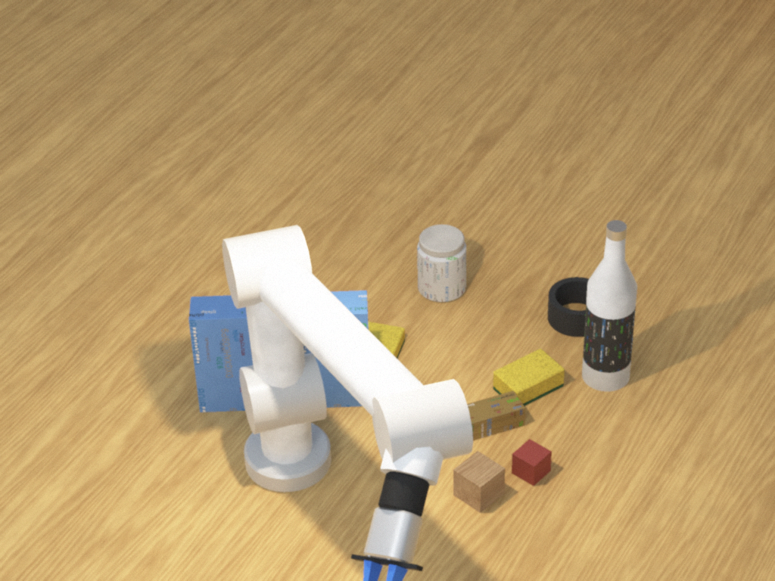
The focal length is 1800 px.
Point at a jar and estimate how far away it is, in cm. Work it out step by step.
Location: (441, 263)
Edges: (441, 225), (441, 302)
Size in pixels = 302 - 225 = 77 px
Real size ≈ 13.0 cm
Distance from the camera = focal length · real size / size in pixels = 1800 · 13.0 / 77 = 303.9 cm
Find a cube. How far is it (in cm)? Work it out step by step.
Location: (478, 481)
Edges: (464, 502), (492, 461)
Size in pixels = √((492 - 464)² + (502 - 461)²) = 50 px
Real size ≈ 7.5 cm
Distance from the camera = focal length · real size / size in pixels = 1800 · 7.5 / 50 = 270.0 cm
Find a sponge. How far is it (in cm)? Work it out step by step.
Location: (530, 377)
Edges: (498, 394), (558, 363)
Size in pixels = √((558 - 498)² + (394 - 363)²) = 68 px
Real size ≈ 10.7 cm
Distance from the camera = focal length · real size / size in pixels = 1800 · 10.7 / 68 = 283.2 cm
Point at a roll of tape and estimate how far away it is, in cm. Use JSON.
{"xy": [564, 296], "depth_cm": 301.1}
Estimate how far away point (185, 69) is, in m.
3.616
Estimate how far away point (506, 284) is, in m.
3.069
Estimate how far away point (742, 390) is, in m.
2.850
